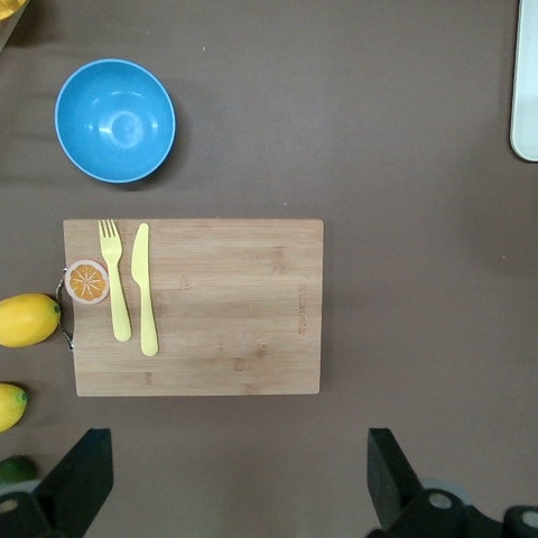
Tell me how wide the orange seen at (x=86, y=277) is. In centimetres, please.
Approximately 5.5 centimetres.
